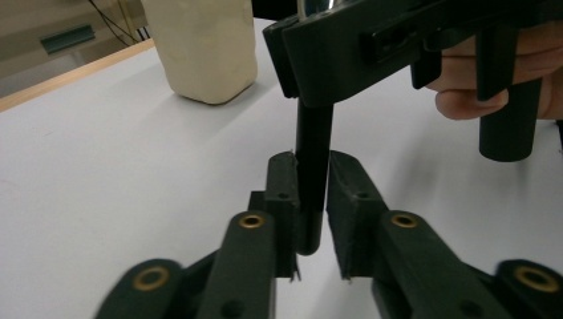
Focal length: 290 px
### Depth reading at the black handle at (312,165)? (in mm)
Close to 88 mm.

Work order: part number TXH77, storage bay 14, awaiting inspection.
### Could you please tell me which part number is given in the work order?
The part number in the work order is TXH77.

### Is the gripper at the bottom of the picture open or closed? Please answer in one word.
Closed

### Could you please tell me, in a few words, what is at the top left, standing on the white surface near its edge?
A cream-coloured container

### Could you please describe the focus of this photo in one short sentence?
The image is slightly soft, with some blur on the parts closest to the camera.

